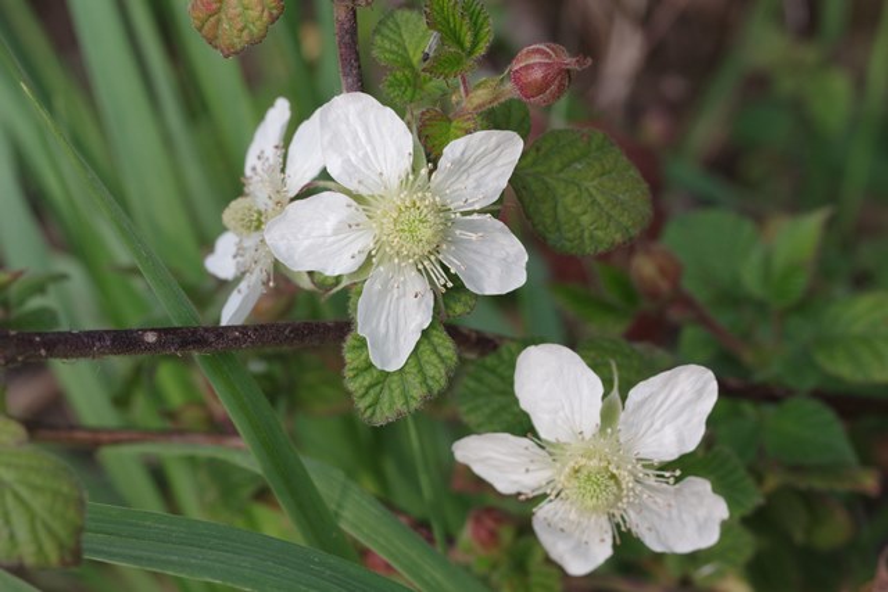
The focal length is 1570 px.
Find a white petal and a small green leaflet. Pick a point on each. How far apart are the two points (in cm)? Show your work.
White petal: at (321, 234), depth ≈ 19.6 cm
Small green leaflet: at (582, 192), depth ≈ 20.5 cm
Offset in the image plane ≈ 3.4 cm
Depth offset = 20.5 - 19.6 = 0.9 cm
Distance = sqrt(offset in the image plane^2 + depth offset^2) = sqrt(3.4^2 + 0.9^2) = 3.5 cm
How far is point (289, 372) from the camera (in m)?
0.258
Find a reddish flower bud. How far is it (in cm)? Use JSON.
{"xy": [544, 72], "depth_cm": 18.8}
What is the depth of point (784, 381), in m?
0.259
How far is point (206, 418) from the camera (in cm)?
26.0
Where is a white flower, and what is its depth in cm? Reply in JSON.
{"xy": [401, 221], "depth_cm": 19.9}
